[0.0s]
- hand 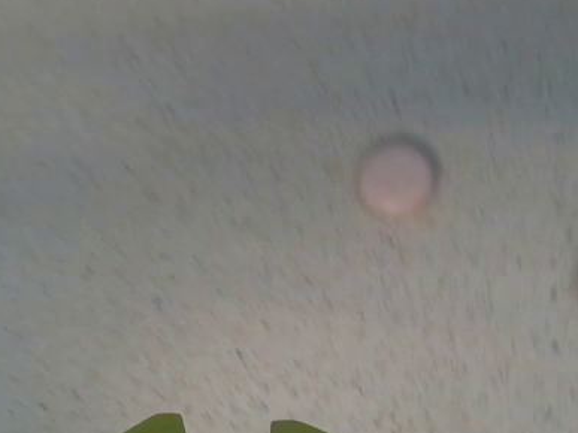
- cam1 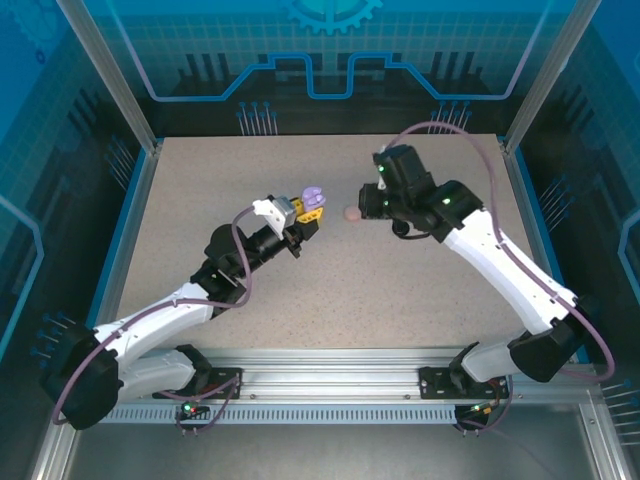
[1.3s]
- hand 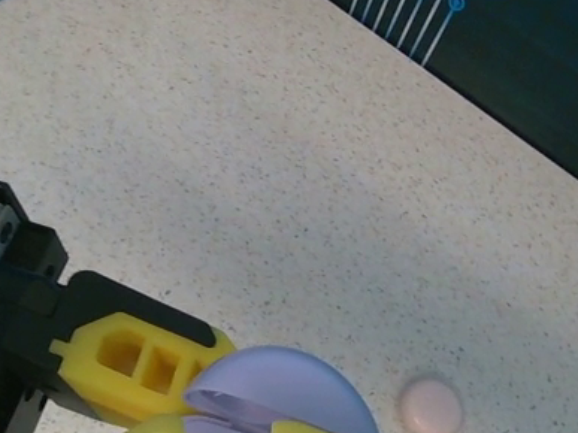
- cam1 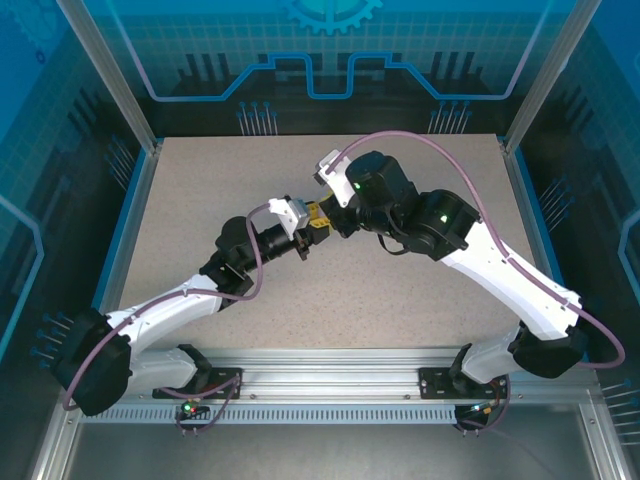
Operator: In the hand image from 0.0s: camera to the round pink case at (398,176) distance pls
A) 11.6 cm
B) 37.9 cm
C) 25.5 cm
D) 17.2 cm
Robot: B)
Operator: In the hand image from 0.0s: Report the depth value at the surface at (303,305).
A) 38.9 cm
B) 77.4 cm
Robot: A)
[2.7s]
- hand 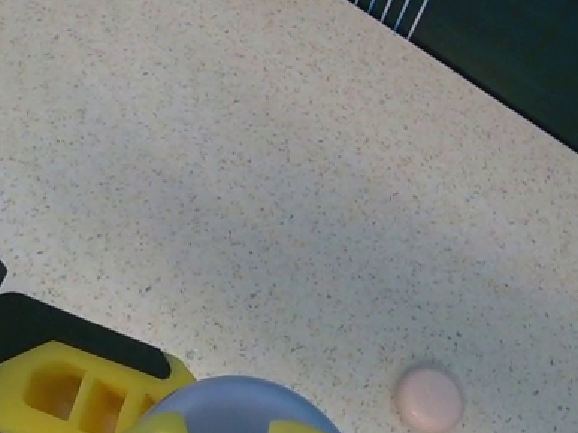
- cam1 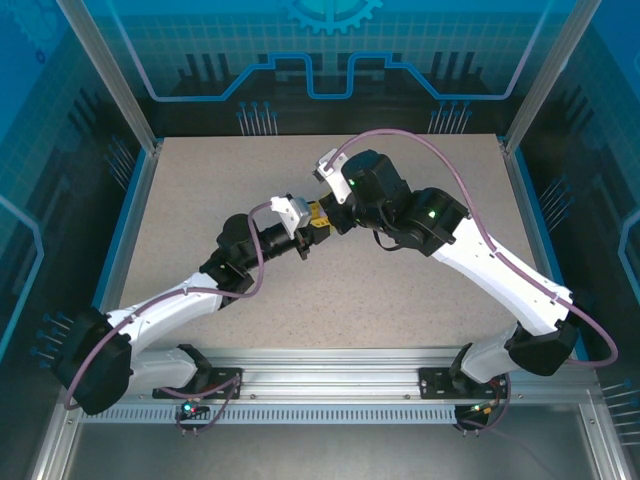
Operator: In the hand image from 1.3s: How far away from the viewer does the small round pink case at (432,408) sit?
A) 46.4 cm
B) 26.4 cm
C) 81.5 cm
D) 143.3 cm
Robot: A)
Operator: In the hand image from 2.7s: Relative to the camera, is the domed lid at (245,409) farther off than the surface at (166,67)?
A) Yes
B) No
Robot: B)
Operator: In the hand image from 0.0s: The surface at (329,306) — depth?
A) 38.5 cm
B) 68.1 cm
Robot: A)
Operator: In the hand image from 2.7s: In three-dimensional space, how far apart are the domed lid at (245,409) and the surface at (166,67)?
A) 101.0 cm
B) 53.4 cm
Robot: B)
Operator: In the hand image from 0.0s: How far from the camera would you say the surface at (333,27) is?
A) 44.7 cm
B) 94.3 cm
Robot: A)
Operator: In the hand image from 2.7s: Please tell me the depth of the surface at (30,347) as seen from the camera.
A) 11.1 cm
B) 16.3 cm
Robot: A)
